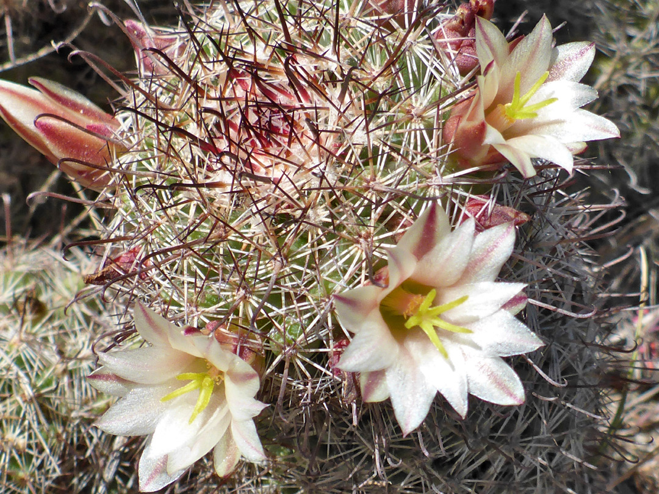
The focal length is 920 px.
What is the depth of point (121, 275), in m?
0.171
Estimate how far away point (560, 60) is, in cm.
17.1
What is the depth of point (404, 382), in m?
0.149
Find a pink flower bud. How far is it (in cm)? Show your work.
Position in the image: (492, 213)
Opposite edges: (464, 208), (529, 219)
Size in the image = sqrt((529 - 464)**2 + (219 - 208)**2) = 66 px
True size ~ 1.2 cm
Depth = focal length * true size / size in the image = 920 * 1.2 / 66 = 16.7 cm
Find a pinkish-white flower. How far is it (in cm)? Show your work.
Position in the image: (437, 321)
Opposite edges: (395, 416), (490, 228)
Size in the image = sqrt((490 - 395)**2 + (416 - 228)**2) = 211 px
True size ~ 3.5 cm
Depth = focal length * true size / size in the image = 920 * 3.5 / 211 = 15.3 cm
